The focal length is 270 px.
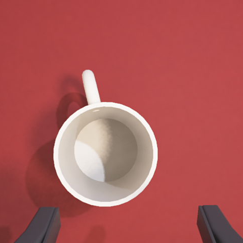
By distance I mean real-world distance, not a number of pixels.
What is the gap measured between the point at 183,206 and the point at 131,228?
0.199 ft

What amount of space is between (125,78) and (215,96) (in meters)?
0.10

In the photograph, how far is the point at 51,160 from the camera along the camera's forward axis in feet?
0.96

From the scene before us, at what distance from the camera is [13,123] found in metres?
0.29

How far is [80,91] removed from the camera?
0.30 m

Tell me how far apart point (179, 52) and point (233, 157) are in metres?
0.14

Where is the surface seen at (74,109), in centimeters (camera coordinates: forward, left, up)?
(29.9, 5.1, 1.4)

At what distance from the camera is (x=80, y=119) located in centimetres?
21.9

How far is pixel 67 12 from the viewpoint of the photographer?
307 mm

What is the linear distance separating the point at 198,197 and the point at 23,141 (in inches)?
7.91

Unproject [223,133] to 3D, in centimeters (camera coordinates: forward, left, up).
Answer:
(30.7, -11.6, -1.4)

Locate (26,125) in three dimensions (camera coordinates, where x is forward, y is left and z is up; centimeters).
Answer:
(29.5, 10.3, -0.4)

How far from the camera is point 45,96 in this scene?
0.979 ft

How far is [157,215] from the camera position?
295 mm

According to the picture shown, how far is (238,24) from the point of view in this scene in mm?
318

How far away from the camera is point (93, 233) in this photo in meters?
0.29

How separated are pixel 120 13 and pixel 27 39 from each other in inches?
4.25
